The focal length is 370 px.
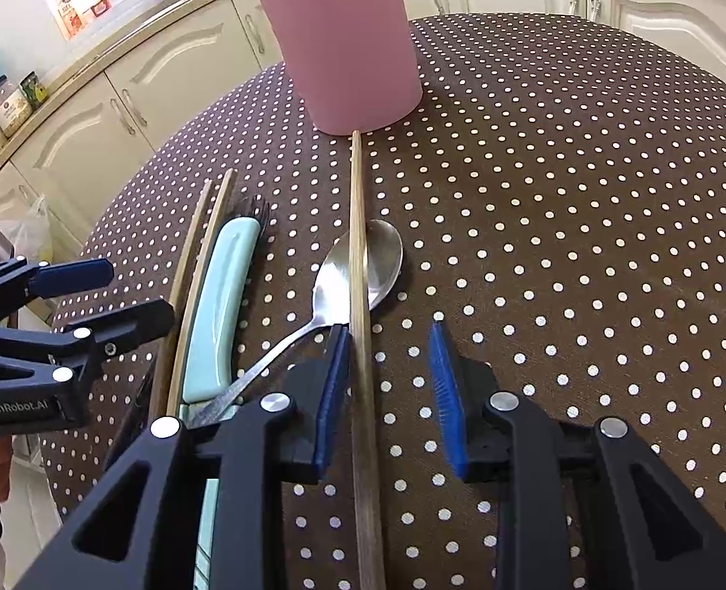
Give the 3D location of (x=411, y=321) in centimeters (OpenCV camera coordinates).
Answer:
(1.9, 1.1, 14.4)

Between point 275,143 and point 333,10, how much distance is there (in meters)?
0.110

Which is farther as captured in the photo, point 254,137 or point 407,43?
point 254,137

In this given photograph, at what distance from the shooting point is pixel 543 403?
0.113 meters

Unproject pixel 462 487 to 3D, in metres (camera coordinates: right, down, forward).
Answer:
(0.032, 0.066, 0.109)

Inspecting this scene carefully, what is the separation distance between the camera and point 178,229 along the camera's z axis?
0.726ft

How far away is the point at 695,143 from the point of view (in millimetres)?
141

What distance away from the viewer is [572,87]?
0.193m

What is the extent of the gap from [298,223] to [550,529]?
175 mm

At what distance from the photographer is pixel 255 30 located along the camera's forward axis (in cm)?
83.8

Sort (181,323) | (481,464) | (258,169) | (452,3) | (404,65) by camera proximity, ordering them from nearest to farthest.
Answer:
(481,464) → (181,323) → (404,65) → (258,169) → (452,3)

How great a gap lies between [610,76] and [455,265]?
21.1 cm

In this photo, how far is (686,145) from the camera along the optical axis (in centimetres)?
14.2

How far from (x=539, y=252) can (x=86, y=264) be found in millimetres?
251

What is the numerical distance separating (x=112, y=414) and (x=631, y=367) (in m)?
0.244

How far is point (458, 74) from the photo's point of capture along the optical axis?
0.760 feet

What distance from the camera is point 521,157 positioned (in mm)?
172

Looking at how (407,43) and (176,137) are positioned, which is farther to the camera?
(176,137)

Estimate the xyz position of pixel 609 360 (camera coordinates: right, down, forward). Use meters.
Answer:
(0.089, 0.028, 0.112)

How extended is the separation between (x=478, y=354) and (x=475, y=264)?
0.132ft

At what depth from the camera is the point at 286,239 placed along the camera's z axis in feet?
0.608

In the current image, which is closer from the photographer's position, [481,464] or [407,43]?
[481,464]

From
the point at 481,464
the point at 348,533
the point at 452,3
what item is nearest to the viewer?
the point at 481,464
